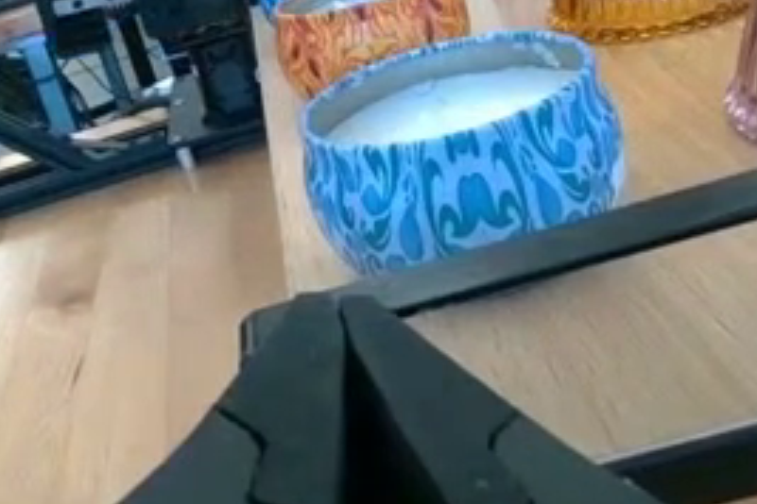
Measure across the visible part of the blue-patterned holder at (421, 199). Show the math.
Physical span ≈ 5.7 cm
Opposite edges: (308, 186), (612, 102)
Span in the image = √((612 − 308)² + (186 − 102)²) = 315 px
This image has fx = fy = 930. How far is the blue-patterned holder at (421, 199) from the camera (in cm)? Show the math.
Distance = focal length × physical span ÷ span in the image = 930 × 5.7 ÷ 315 = 16.8 cm
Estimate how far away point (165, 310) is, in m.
0.532
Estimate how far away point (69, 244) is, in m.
0.669
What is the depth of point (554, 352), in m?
0.153
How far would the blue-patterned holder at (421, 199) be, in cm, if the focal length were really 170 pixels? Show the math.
Distance = focal length × physical span ÷ span in the image = 170 × 5.7 ÷ 315 = 3.1 cm
